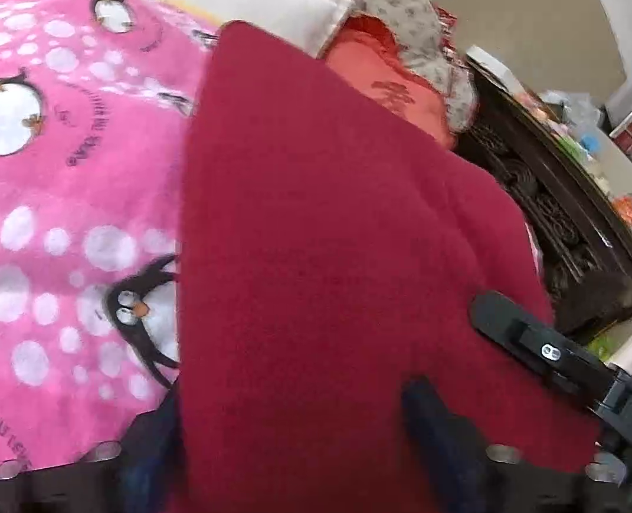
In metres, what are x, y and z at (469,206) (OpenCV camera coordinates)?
(0.077, -0.027, 0.171)

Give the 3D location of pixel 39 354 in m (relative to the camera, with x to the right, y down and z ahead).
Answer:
(-0.088, 0.029, 0.088)

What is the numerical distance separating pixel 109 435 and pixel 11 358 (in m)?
0.042

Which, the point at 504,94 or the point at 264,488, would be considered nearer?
the point at 264,488

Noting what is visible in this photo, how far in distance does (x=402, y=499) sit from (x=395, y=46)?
3.026 feet

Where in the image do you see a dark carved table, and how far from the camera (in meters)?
(559,226), 0.896 meters

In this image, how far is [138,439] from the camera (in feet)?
0.238

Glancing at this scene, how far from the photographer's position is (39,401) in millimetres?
83

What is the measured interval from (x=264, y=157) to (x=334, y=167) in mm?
27

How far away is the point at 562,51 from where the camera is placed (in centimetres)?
121.5

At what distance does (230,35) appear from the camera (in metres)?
0.150

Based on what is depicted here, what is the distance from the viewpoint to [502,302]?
0.464 ft

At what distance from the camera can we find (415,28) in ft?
2.540

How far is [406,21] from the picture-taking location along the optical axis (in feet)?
2.464

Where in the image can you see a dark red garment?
(334, 260)

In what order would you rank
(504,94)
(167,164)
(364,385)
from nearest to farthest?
(364,385)
(167,164)
(504,94)

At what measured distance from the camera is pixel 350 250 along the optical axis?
119 millimetres

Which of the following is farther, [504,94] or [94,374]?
[504,94]
